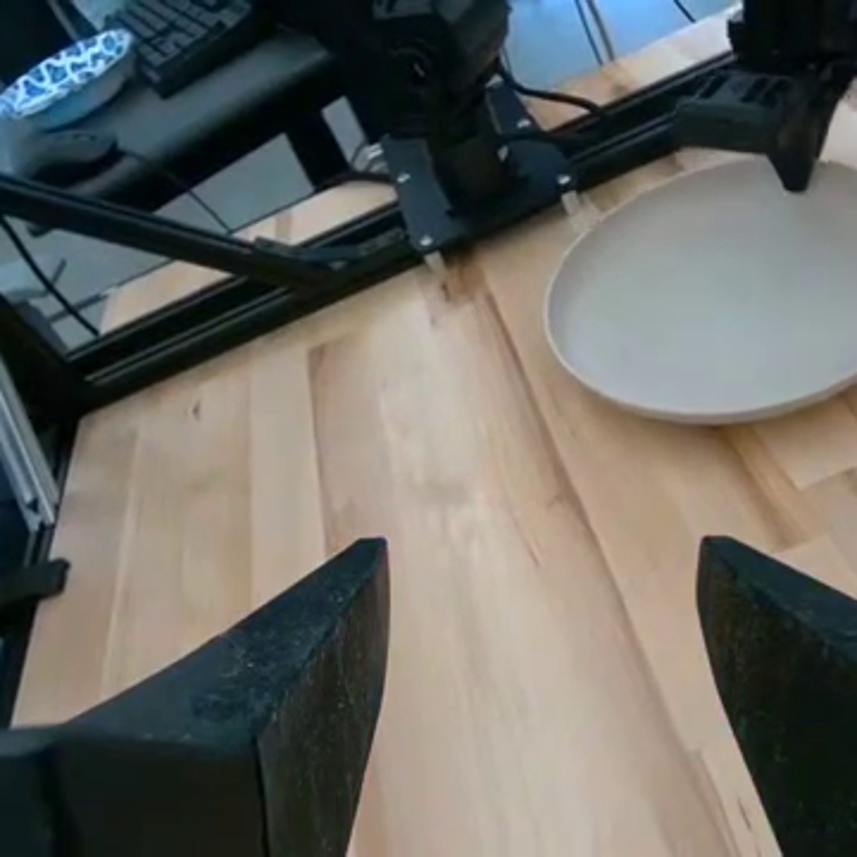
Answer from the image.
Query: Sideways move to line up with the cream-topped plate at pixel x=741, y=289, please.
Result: 0.139 metres to the right
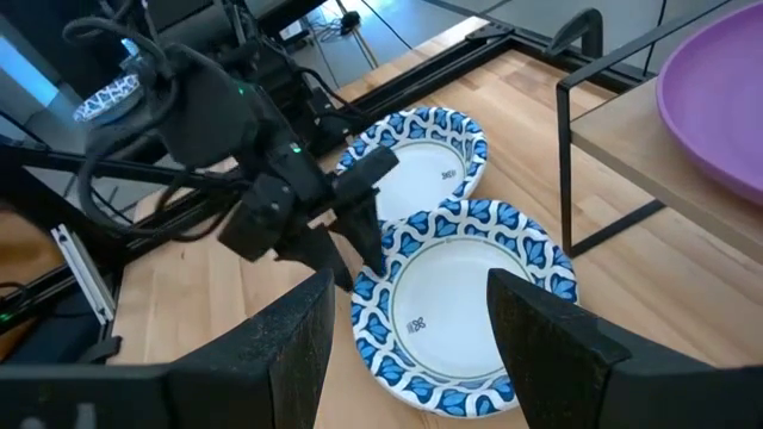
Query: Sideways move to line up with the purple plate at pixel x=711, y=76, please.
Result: 0.182 metres to the right
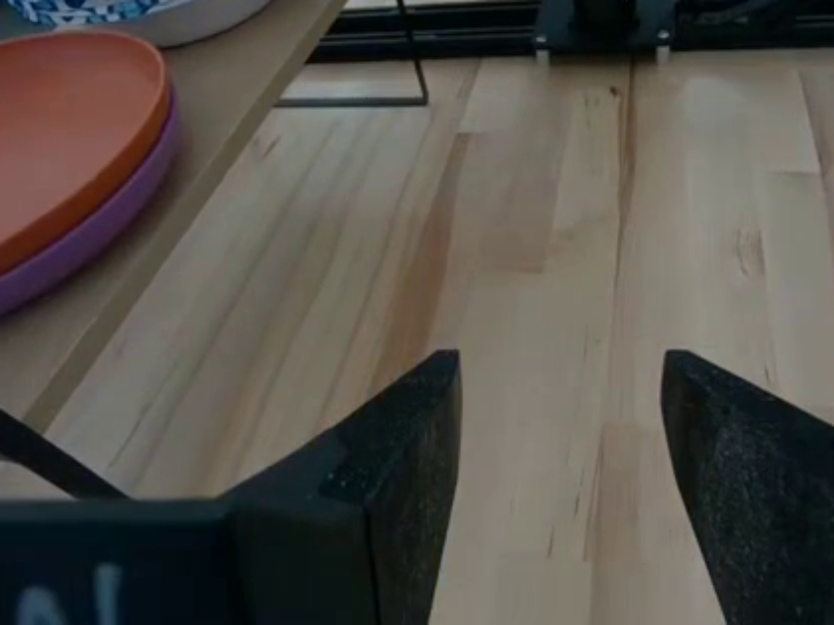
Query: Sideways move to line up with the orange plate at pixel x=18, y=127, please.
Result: 0.241 metres to the left
